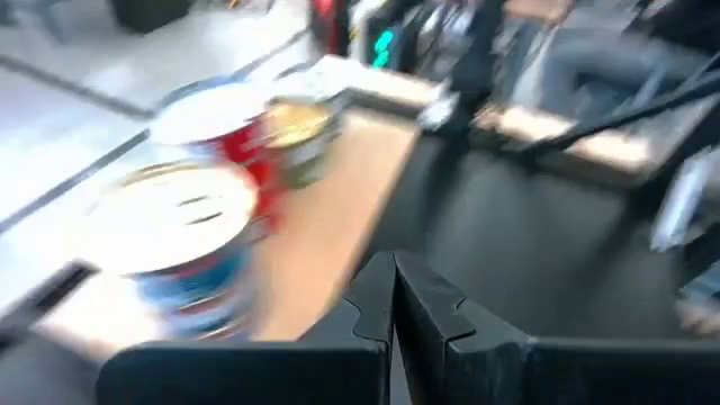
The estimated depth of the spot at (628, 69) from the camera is 66.0 in.
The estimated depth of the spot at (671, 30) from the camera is 61.1 in.
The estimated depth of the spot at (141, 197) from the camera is 9.8 in.
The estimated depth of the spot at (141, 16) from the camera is 117.5 in.
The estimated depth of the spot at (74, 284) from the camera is 18.0 in.
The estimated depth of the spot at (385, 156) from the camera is 18.0 in.
